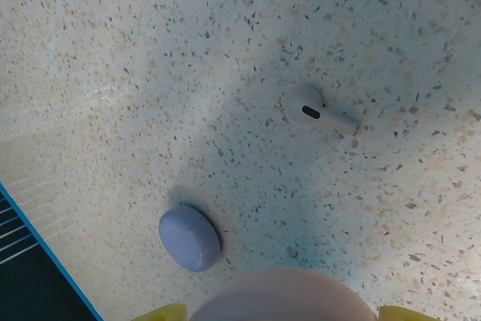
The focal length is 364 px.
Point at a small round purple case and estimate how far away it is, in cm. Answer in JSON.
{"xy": [190, 237], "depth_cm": 23.6}
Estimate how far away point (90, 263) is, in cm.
45.2
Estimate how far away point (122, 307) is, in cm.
45.7
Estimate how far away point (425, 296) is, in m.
0.17
